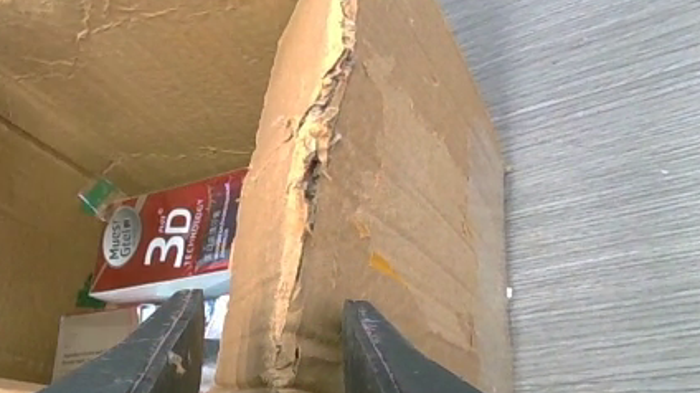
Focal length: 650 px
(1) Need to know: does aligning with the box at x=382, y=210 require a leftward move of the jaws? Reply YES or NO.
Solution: NO
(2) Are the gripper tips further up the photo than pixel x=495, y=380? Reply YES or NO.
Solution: YES
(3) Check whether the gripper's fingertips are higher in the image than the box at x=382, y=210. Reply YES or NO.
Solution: NO
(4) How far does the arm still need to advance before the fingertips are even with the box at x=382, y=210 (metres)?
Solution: 0.036 metres
